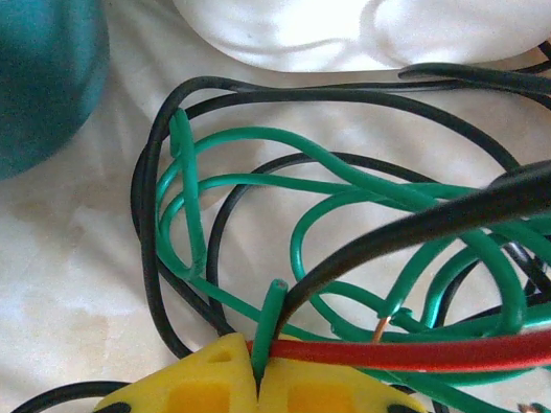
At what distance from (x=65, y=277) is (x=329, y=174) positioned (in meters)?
0.082

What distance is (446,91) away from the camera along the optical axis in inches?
5.75

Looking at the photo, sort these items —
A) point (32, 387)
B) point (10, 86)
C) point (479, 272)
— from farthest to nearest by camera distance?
point (479, 272) > point (32, 387) > point (10, 86)

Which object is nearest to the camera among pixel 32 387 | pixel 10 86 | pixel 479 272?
pixel 10 86

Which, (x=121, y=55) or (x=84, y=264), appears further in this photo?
(x=121, y=55)

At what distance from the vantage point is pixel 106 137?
12.2 cm

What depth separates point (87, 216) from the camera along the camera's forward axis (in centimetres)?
11.4

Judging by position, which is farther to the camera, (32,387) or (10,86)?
(32,387)

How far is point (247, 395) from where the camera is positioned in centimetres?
6.6

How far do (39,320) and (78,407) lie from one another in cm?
2.5

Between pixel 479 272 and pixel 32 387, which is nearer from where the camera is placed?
pixel 32 387

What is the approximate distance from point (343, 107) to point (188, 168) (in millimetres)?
59

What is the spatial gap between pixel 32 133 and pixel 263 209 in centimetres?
6.4

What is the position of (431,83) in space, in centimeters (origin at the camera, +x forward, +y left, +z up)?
(14.3, -5.3, 4.2)

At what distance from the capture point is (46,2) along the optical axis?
6.7cm

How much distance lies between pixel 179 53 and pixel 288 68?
0.037 m

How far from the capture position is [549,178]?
4.0 centimetres

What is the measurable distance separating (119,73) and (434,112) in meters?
0.104

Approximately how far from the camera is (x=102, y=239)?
11.3 centimetres

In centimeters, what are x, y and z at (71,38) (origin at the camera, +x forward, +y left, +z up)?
(8.3, 4.2, 3.5)

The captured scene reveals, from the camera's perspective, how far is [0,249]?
10.8 cm

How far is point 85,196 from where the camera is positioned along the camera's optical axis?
0.116m

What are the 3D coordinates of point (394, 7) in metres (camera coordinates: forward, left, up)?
(0.101, -0.029, 0.048)
